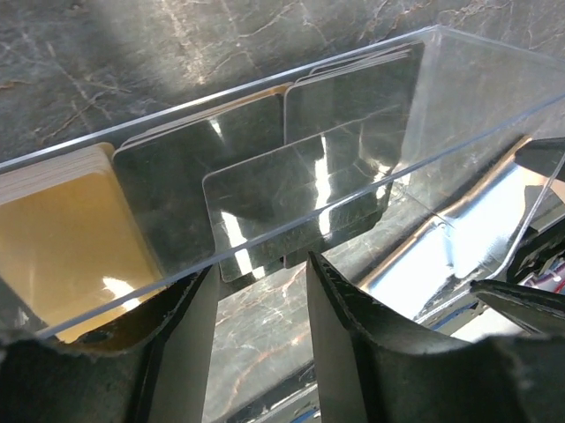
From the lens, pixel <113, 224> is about 11.7 centimeters away.
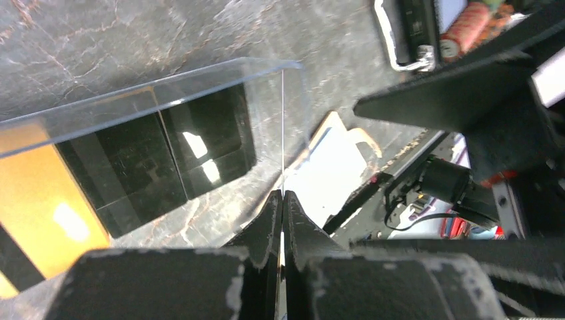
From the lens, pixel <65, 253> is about 18.6 centimeters away.
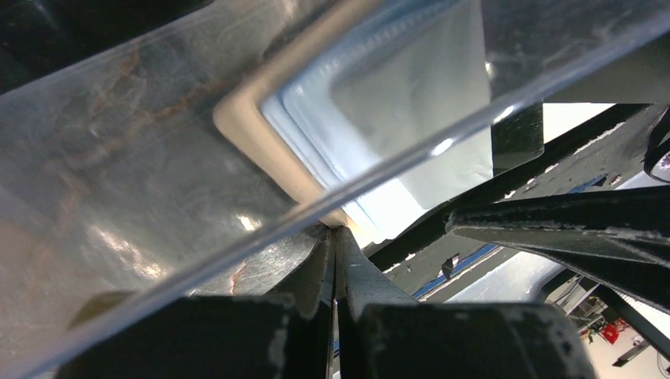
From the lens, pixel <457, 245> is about 22.9 centimeters away.
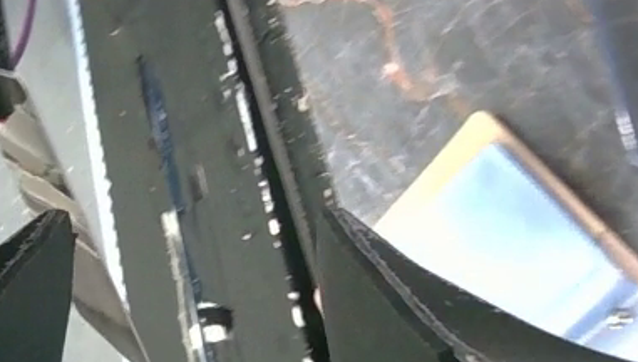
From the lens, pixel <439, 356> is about 8.0 centimeters away.
